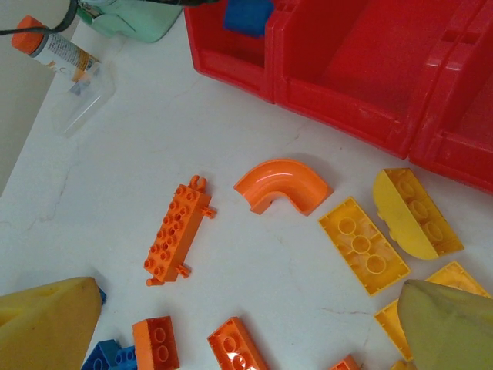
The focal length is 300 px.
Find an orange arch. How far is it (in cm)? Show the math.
Pixel: (281, 183)
Opposite edges: (258, 165), (307, 215)
Size in the image = √((307 - 258)² + (215 - 165)²) = 70 px
Real size ≈ 6.2 cm
Depth = focal length × real size / size in the image = 300 × 6.2 / 70 = 26.6 cm
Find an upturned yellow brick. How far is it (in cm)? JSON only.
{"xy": [362, 244], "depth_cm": 21.2}
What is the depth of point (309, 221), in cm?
25.6
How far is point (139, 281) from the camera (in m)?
0.34
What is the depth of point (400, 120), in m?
0.20
